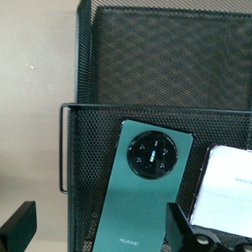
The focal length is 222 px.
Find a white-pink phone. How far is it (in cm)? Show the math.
Pixel: (239, 191)
Endpoints: (229, 233), (249, 151)
Size in pixels = √((249 − 229)² + (233 − 151)²) = 84 px
Actual size ≈ 8.4 cm
Distance from the camera = focal length × actual size ÷ size in pixels = 222 × 8.4 ÷ 84 = 22.2 cm
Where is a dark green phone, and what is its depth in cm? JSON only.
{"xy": [139, 201], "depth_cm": 21.7}
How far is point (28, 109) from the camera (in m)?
0.343
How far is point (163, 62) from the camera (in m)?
0.330
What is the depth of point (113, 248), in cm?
22.4
